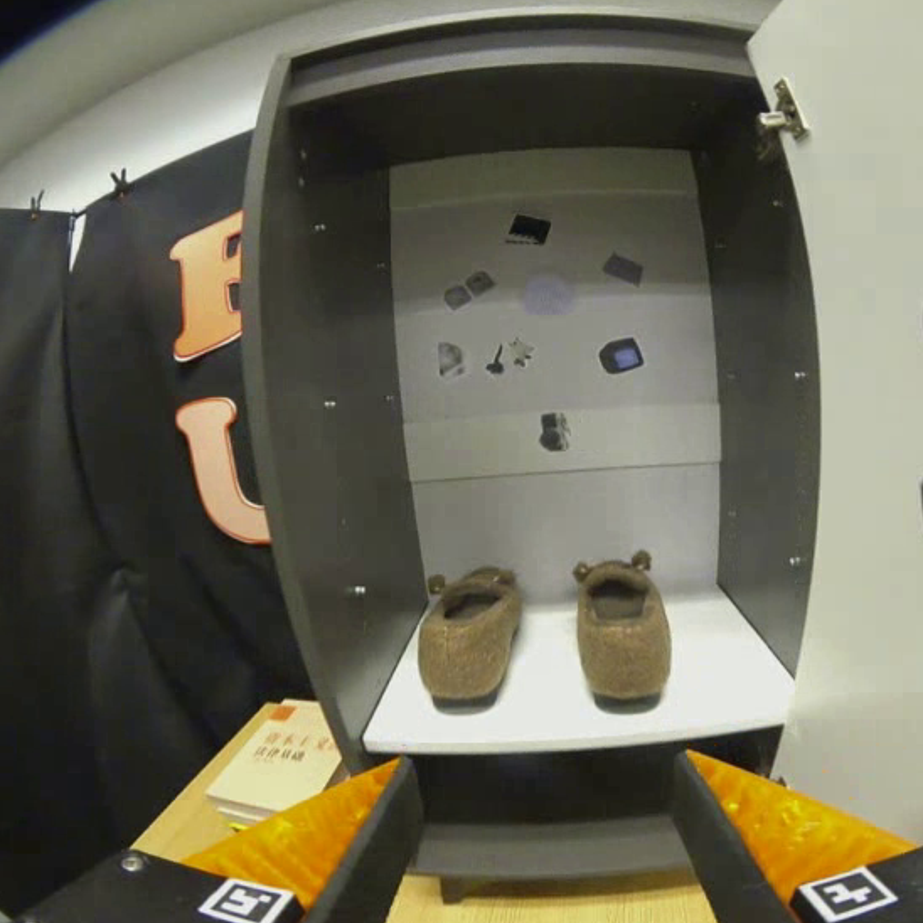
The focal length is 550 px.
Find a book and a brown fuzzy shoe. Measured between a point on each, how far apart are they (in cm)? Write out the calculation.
Book: pixel (282, 767), depth ≈ 55.6 cm
Brown fuzzy shoe: pixel (627, 649), depth ≈ 38.1 cm
Offset in the image plane ≈ 43.4 cm
Depth offset = 55.6 − 38.1 = 17.5 cm
Straight-line distance = √(offset in the image plane² + depth offset²) = √(43.4² + 17.5²) = 46.8 cm
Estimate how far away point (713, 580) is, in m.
0.62
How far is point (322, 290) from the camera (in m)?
0.34
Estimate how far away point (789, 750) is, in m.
0.35
